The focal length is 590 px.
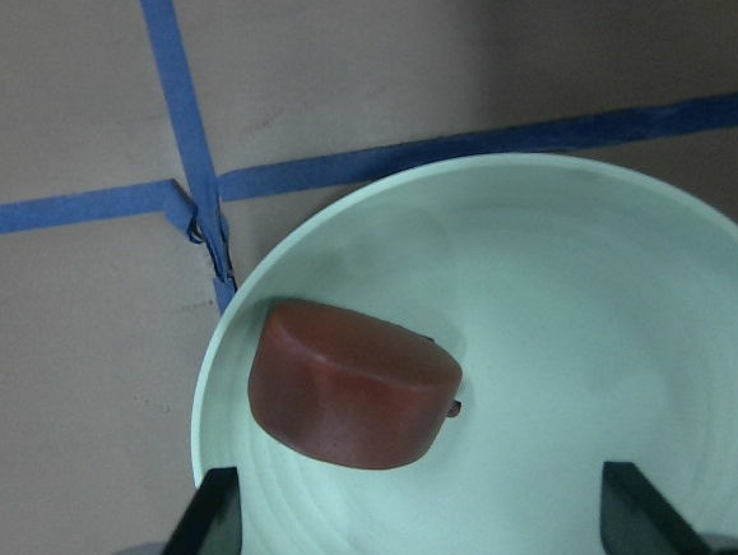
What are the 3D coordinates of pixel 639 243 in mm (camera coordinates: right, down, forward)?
(80, -10, 175)

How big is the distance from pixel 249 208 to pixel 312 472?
0.315ft

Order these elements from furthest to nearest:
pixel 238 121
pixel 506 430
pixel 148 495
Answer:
pixel 148 495, pixel 506 430, pixel 238 121

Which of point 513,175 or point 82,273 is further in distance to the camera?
point 82,273

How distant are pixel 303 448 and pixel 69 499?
12.6 cm

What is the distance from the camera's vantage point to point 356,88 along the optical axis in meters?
0.18

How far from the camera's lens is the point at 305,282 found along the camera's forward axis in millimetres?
183

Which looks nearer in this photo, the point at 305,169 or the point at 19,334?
the point at 305,169

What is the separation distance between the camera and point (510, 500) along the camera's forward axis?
21.3 centimetres

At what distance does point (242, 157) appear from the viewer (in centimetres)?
18.8

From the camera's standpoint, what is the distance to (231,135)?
18.7 cm

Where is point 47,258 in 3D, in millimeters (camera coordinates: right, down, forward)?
(-110, -7, 203)

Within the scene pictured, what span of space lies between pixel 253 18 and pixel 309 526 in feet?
0.56

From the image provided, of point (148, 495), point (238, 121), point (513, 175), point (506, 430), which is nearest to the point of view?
point (513, 175)

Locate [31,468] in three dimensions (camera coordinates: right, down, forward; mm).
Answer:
(-131, 74, 230)

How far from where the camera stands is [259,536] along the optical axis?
0.20 metres

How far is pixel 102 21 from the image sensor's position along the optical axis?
0.18 m

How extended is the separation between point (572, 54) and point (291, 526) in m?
0.18

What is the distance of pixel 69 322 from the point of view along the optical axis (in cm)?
21.0

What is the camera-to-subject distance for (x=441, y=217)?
179mm

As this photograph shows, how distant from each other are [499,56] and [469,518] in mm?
159

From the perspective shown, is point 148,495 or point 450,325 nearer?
point 450,325

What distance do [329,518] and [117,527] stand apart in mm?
88
